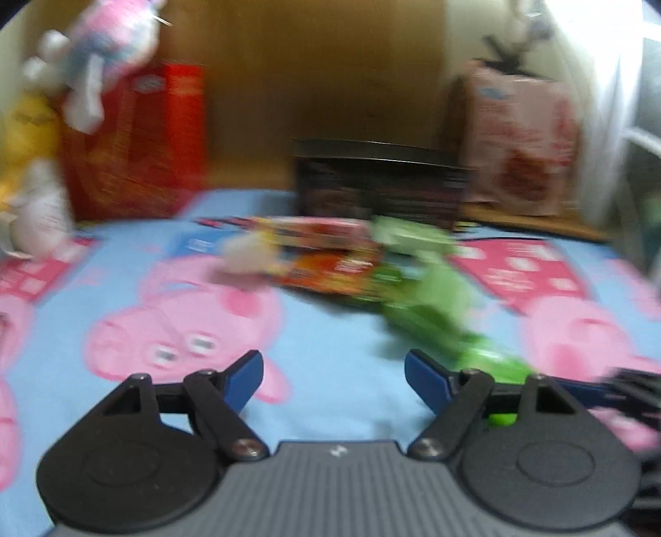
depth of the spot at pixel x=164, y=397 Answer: 8.2 cm
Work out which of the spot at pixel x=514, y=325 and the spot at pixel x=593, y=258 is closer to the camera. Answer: the spot at pixel x=514, y=325
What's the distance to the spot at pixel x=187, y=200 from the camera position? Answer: 34.5 cm
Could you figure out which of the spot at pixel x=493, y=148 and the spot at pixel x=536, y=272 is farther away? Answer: the spot at pixel x=493, y=148
